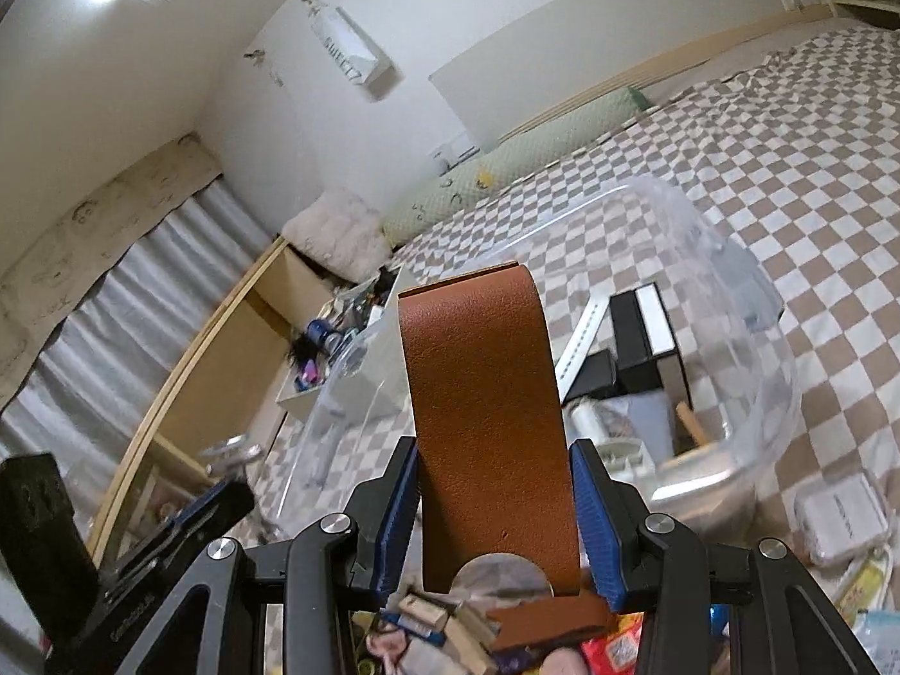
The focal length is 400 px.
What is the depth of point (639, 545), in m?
0.073
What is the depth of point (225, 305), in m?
0.818
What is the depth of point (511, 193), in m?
1.009
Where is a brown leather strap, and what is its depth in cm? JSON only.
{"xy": [494, 481], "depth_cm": 10.8}
